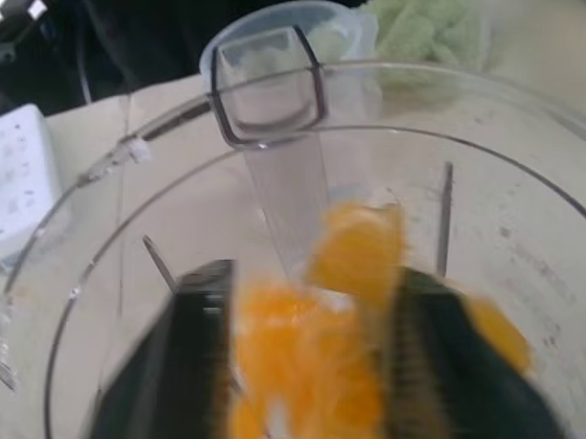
For my depth test, please say which of point <352, 394> and point <69, 133> is the farther object. Answer: Point <69, 133>
For my depth test, please say which of point <325, 243> and point <489, 369> is the farther object. Answer: Point <325, 243>
For my depth test, please say which of point <365, 386> and point <434, 48> is the farther object. Answer: Point <434, 48>
What distance is point <494, 357> from the camera at? No need to be exact. Answer: 7 centimeters
Length of the straight line joining point <434, 48> and point <352, 394>? No need to be exact. Answer: 36 centimeters
In three-dimensional space, how far apart are point <489, 369> and point <325, 243>? No need to be exact. Answer: 4 centimeters
Checking: how far is point <365, 386> from point <69, 133>? No need to be exact. Answer: 47 centimeters
